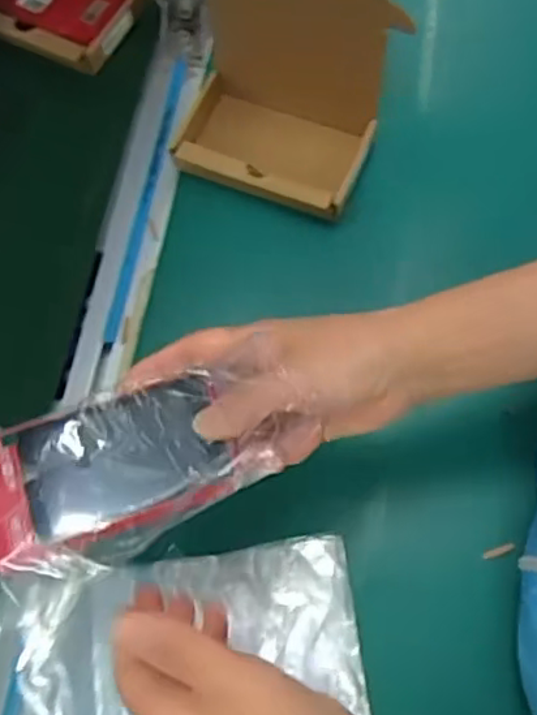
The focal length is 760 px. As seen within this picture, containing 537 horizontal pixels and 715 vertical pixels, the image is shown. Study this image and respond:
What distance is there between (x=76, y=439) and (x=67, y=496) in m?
0.027

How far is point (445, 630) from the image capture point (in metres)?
0.451

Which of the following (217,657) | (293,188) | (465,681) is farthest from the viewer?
(293,188)

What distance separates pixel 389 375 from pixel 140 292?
24.0 centimetres

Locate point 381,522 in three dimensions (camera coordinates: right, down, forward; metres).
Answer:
(0.069, 0.101, 0.472)

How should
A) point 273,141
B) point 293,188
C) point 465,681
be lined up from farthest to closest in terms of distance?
1. point 273,141
2. point 293,188
3. point 465,681

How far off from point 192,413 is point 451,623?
210mm

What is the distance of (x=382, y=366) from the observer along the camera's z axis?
0.352m

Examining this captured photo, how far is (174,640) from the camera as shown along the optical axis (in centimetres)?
33.0

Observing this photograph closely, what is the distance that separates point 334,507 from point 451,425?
0.090 meters

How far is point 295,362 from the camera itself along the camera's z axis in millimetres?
349

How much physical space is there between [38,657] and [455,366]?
29.9 centimetres

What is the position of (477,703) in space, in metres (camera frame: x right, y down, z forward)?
(0.117, 0.193, 0.434)

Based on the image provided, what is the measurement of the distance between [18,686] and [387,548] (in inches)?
8.99

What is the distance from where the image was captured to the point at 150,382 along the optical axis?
1.229 feet

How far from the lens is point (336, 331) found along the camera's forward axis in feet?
1.161

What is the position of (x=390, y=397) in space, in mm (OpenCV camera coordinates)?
(58, 19, 363)

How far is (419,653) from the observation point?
1.475ft

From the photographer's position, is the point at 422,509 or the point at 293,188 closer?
the point at 422,509

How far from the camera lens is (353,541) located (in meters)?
0.471

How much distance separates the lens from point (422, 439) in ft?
1.573

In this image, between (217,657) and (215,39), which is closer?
(217,657)

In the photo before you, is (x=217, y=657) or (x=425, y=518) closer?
(x=217, y=657)
